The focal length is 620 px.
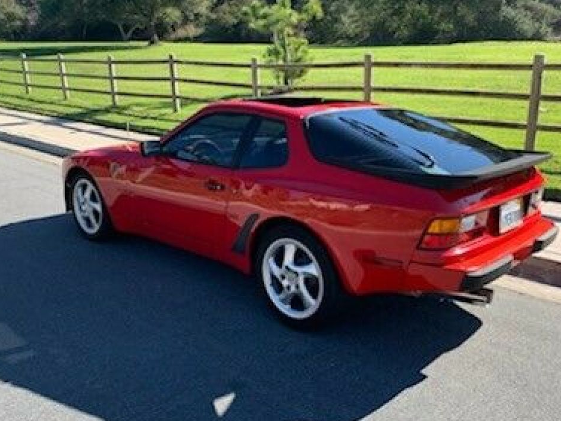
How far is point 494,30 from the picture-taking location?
44027 millimetres

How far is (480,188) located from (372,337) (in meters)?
1.16

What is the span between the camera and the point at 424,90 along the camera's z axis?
8737mm

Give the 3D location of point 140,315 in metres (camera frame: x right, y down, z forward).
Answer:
(-0.97, 0.73, 4.34)

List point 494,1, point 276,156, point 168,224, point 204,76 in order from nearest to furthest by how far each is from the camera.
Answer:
1. point 276,156
2. point 168,224
3. point 204,76
4. point 494,1

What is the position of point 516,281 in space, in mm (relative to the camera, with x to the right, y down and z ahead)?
(1856, 558, 4840)

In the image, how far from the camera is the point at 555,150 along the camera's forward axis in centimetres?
858

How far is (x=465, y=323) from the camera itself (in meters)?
4.11

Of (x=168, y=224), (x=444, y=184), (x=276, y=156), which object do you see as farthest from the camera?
(x=168, y=224)

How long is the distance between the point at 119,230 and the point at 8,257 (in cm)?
98

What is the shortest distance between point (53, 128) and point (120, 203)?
855 centimetres

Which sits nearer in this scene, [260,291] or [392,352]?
[392,352]

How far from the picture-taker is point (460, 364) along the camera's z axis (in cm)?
361

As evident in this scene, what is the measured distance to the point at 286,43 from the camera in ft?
47.0

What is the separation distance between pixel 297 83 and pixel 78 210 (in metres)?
9.96

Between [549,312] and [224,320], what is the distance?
2.24 m

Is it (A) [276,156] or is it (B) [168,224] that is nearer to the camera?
(A) [276,156]

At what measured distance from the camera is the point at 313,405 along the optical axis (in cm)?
323

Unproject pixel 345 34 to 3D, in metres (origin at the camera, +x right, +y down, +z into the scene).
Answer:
(5.09, -13.81, 48.91)

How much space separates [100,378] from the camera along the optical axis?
3527mm

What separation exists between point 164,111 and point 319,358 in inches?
460

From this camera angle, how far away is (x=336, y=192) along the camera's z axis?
12.3 feet

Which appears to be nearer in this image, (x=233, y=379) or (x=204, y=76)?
(x=233, y=379)
